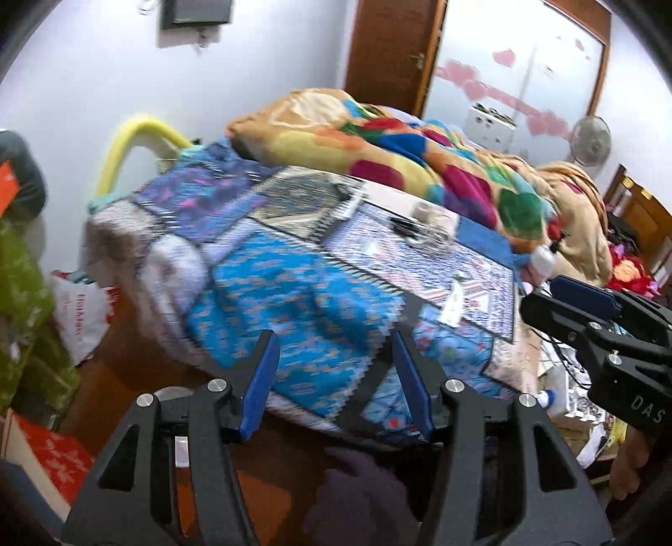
What depth does the camera see the point at (187,344) at? A rough figure will do. Reply in plain English. Answer: 34 cm from the camera.
What's the distance to the point at (345,198) from the camera position? A rough figure will do. Reply in plain English. Answer: That's 49 cm.
How far are the point at (187,344) and the point at (374,232) from each other? A rough figure will do. Reply in plain English. Answer: Roughly 35 cm.
What distance separates the point at (345,198) from the point at (313,183)? A rough figure will do. Reply in plain English. Answer: Around 9 cm, point to point.
Can you tell me which is farther away, the point at (469,133) or the point at (313,183)? Reply in plain English. Answer: It would be the point at (469,133).
Between the point at (314,272) and the point at (374,232), which is nearer the lens? Reply in plain English. Answer: The point at (314,272).
Calculate the distance from the point at (314,272) to the point at (469,133). A rough figure will do. Reply in plain English. Answer: My estimate is 183 cm.
